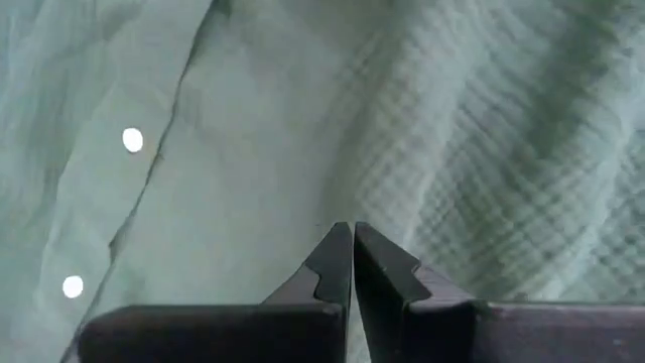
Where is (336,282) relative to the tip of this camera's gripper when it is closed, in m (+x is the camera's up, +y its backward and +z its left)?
(-0.001, 0.045, 0.008)

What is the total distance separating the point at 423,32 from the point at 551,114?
0.180ft

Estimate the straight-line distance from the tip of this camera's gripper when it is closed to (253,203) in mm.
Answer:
69

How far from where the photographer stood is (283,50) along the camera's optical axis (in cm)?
14.4

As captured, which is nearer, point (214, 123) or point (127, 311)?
point (127, 311)

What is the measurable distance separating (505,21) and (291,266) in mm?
135

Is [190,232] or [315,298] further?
[190,232]

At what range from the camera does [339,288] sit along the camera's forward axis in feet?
0.200

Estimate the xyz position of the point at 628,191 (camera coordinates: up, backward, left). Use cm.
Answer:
(-0.3, -11.7, -11.1)

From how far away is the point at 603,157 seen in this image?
0.113m

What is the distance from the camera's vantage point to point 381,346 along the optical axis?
0.072 metres

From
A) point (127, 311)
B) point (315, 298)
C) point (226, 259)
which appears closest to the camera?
point (127, 311)

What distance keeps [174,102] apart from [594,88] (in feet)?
0.571

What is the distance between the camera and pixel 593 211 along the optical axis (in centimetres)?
11.7

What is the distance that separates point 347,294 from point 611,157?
114 millimetres

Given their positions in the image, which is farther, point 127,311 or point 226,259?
point 226,259

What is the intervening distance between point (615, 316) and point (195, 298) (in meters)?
0.178

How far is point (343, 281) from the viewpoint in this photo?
0.064 meters

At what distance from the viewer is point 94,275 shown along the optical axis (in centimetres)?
18.7

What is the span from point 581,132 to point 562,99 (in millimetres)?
13

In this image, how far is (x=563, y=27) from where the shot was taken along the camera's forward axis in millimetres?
113

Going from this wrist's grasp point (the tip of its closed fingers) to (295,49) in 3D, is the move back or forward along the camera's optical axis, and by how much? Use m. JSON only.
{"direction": "forward", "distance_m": 0.033}

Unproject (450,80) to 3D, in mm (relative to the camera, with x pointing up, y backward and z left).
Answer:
(39, -123, -49)

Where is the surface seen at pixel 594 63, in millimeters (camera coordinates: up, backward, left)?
(40, -108, -91)

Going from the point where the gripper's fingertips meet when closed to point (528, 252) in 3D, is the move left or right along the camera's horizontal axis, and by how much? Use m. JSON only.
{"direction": "right", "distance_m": 0.067}

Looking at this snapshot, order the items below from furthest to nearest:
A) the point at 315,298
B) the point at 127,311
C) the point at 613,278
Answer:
the point at 613,278 → the point at 315,298 → the point at 127,311

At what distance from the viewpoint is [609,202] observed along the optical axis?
0.391 ft
